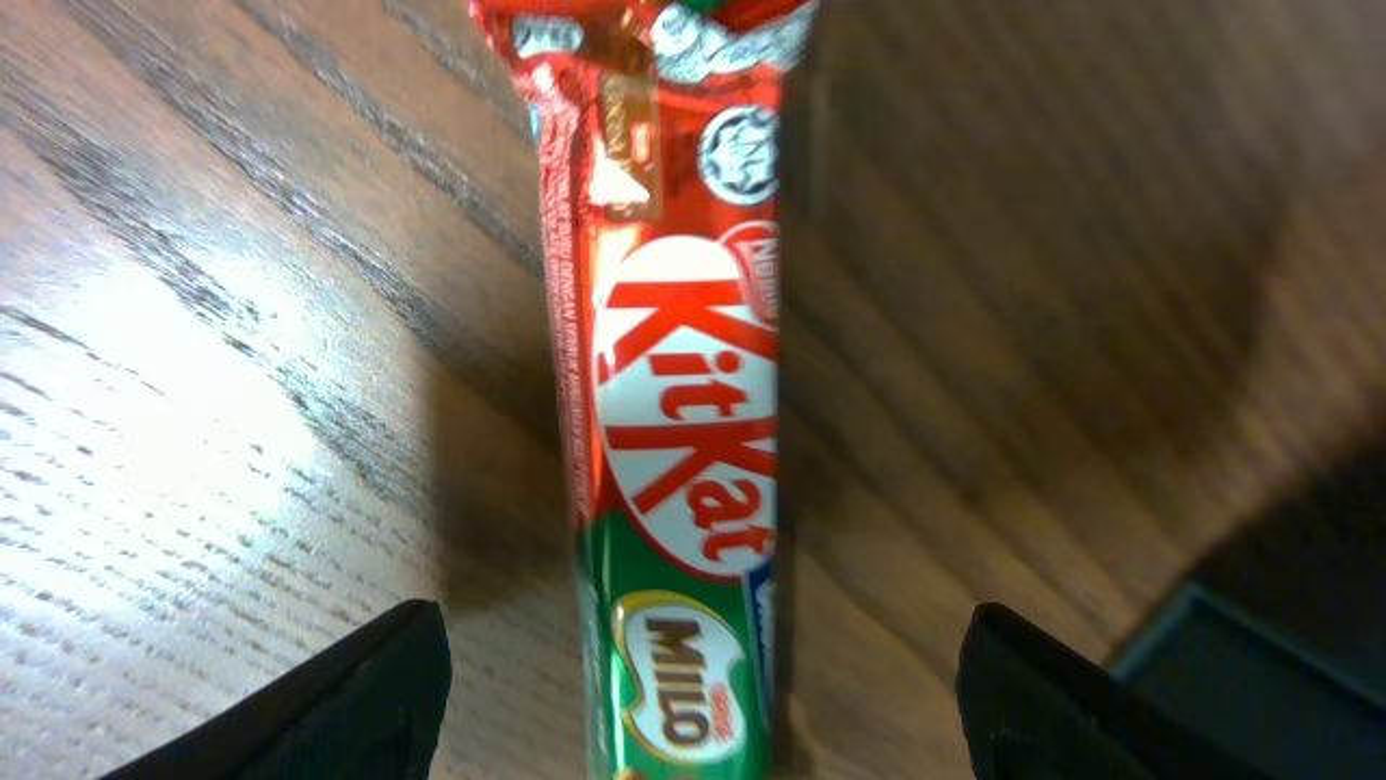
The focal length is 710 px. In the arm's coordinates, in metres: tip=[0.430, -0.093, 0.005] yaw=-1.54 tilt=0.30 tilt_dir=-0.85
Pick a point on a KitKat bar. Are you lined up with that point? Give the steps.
KitKat bar: pixel (646, 83)
Going straight down, the gripper lands at: (692, 639)
Offset right in the image ≈ -0.006 m
Offset up in the image ≈ 0.069 m
Image right, in the arm's axes = (cos(yaw), sin(yaw)) = (cos(-1.54), sin(-1.54)) = (0.031, -1.000)
Image up, in the arm's axes = (-sin(yaw), cos(yaw)) = (1.000, 0.031)
Move = offset right × image right + offset up × image up = -0.006 × (0.031, -1.000) + 0.069 × (1.000, 0.031) = (0.069, 0.008) m
Goal = tip + move = (0.430, -0.093) + (0.069, 0.008) = (0.499, -0.085) m
Distance to move = √(0.069² + 0.008²) = 0.069 m
Lined up (within 0.02 m)? 0.069 ≥ 0.02, so no
